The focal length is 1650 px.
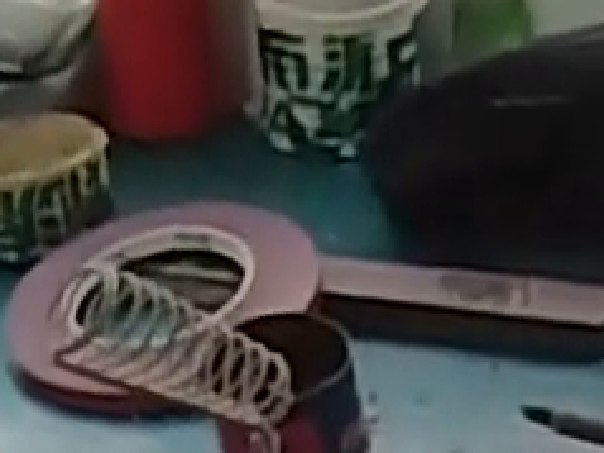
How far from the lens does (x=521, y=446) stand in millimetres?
582

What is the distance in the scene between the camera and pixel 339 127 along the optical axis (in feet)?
2.71

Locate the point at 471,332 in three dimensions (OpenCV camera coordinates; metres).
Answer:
(0.065, 0.041, 0.656)

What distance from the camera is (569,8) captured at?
35.44 inches

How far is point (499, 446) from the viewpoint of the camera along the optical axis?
0.59 metres

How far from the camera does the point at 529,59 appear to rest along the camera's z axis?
659 mm

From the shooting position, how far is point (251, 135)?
2.807 ft

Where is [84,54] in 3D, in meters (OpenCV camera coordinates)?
(-0.114, -0.091, 0.865)

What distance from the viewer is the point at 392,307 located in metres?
0.67

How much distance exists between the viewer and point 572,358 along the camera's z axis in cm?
63.6

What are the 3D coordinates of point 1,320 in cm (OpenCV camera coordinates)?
(-13.0, 4.1, 70.4)

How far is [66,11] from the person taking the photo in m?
0.84

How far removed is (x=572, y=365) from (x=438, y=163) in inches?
4.11
